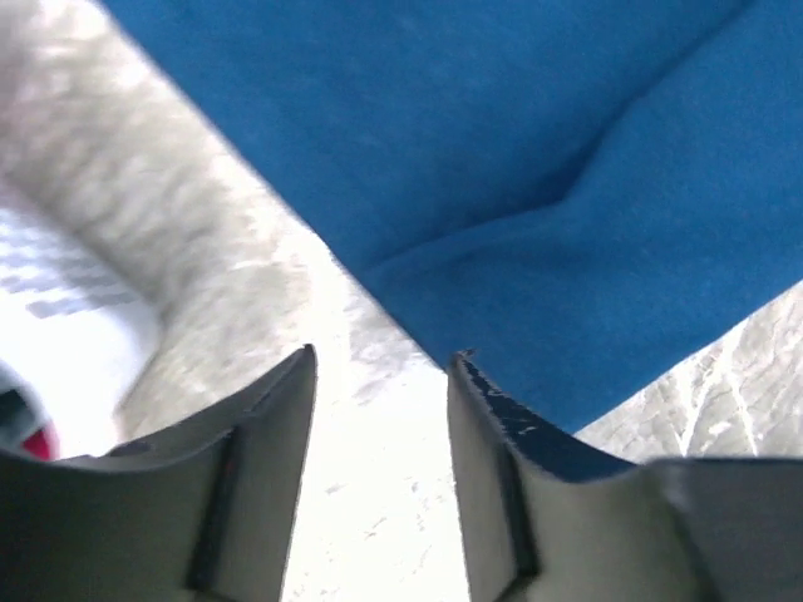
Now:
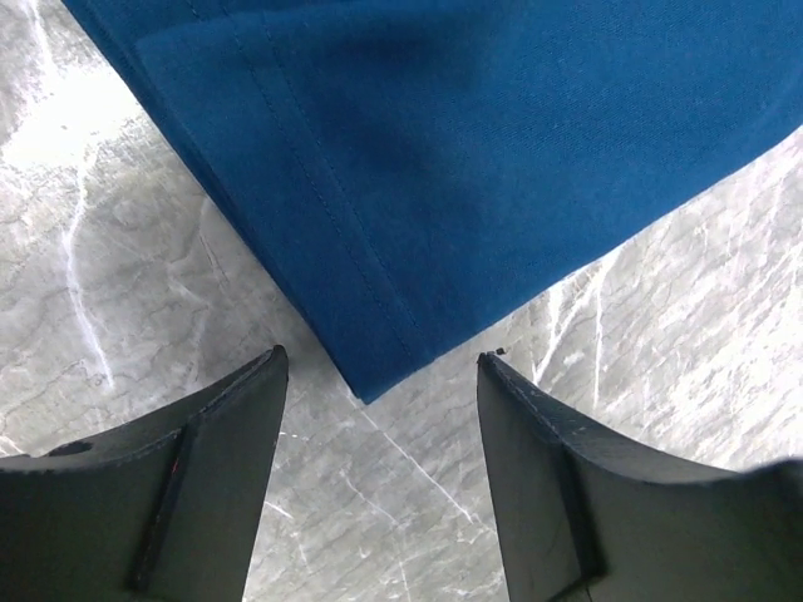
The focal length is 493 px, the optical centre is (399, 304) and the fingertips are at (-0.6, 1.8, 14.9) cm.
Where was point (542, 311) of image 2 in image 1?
[673, 390]
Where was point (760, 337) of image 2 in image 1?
out of view
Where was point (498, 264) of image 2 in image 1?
[614, 358]
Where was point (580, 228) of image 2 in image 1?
[680, 324]
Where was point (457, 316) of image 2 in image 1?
[585, 400]
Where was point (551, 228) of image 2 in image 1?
[653, 328]
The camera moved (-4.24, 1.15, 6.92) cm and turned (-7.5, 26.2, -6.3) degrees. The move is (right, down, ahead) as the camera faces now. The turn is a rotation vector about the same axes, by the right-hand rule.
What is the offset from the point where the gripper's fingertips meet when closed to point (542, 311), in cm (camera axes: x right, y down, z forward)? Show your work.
Same point in image 1: (673, 390)
Lens distortion: small
With the camera's turn undone = (673, 390) rotated by (7.5, -26.2, 6.3) degrees = (416, 331)
Disparity in x = 416 - 542 = -126 px
Pixels from centre = 416 - 399 = 17 px
Depth = (focal length * move right - pixels from centre * move ahead) / disparity = (493 * (-4.24) - 17 * 6.92) / (-126) = (-2090.32 - 117.64) / (-126) = -2207.96 / (-126) = 17.5 cm
Right of the camera = (x - centre x) * depth / focal length = (542 - 399) * 17.5 / 493 = 5.1 cm
Down from the camera = (y - centre y) * depth / focal length = (311 - 304) * 17.5 / 493 = 0.2 cm
Offset = (right, down, depth) - fingertips = (5.1, 0.2, 17.5) - (-0.6, 1.8, 14.9) = (5.7, -1.6, 2.6) cm
Would closing now pinch that exact spot? no
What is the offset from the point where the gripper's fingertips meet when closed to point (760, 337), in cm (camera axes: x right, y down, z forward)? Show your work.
Same point in image 1: out of view, so can't triangulate
Depth by eye ≈ 22.7 cm
Right of the camera ≈ 16.9 cm
Down from the camera ≈ 1.6 cm
Offset = (right, down, depth) - fingertips = (16.9, 1.6, 22.7) - (-0.6, 1.8, 14.9) = (17.5, -0.2, 7.8) cm
Would closing now pinch that exact spot? no
